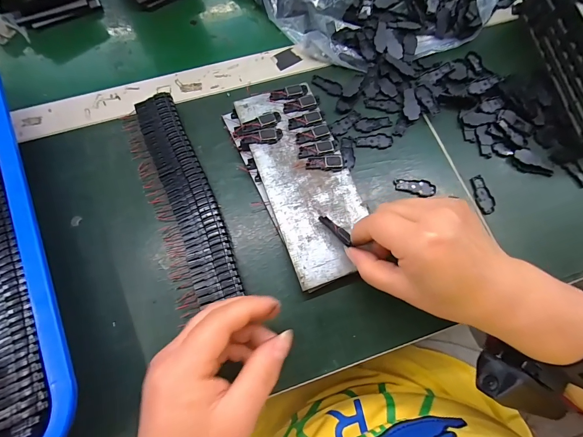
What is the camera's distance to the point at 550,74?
1.121 ft

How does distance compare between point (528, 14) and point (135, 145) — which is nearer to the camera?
point (135, 145)

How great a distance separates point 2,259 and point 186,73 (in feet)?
0.803

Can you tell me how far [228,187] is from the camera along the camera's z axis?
0.296 meters

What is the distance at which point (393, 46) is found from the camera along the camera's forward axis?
0.343 metres

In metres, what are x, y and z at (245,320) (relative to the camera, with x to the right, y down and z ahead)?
(-0.028, 0.062, 0.184)

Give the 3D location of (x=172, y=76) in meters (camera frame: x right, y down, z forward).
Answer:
(-0.131, -0.157, 0.335)

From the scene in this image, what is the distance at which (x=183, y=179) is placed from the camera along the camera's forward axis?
28.0cm

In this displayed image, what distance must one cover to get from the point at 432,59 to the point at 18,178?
422mm

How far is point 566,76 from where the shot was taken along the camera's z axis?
1.069 ft

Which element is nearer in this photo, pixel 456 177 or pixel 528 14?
pixel 456 177

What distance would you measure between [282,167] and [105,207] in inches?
6.77

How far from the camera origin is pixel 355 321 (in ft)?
0.844

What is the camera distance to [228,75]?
0.337 m

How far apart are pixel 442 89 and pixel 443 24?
91 mm

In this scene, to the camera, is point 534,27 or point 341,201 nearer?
point 341,201

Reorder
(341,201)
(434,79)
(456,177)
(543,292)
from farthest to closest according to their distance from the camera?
(434,79), (456,177), (341,201), (543,292)

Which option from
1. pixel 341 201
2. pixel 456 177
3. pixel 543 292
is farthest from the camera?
pixel 456 177

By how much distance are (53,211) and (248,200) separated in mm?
179

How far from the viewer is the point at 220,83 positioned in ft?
1.095

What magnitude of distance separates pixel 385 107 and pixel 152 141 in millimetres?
243

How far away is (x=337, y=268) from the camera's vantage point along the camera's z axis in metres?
0.256

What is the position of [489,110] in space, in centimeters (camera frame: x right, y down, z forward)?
(21.3, -11.6, 32.5)
